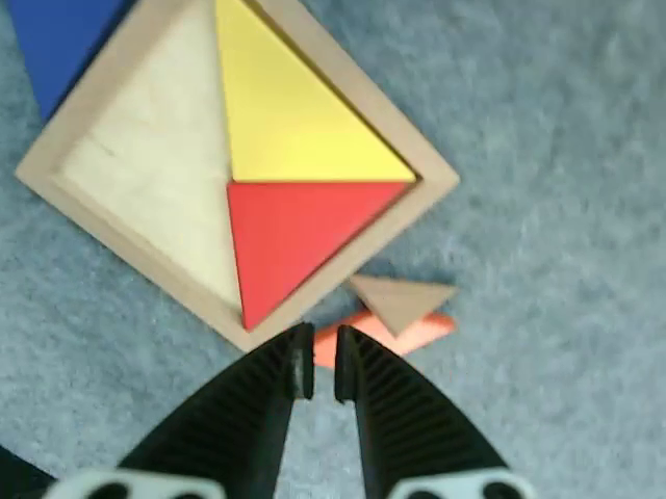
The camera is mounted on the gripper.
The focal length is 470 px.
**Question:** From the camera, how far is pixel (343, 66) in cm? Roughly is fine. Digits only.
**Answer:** 16

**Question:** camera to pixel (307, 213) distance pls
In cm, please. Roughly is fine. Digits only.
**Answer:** 18

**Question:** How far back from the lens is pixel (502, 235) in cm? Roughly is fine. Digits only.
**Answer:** 19

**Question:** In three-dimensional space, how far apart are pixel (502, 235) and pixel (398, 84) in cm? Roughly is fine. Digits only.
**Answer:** 7

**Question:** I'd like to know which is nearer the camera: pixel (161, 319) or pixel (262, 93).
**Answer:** pixel (262, 93)

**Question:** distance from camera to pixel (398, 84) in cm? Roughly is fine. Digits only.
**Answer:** 17

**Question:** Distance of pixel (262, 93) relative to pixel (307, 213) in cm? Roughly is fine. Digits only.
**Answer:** 5

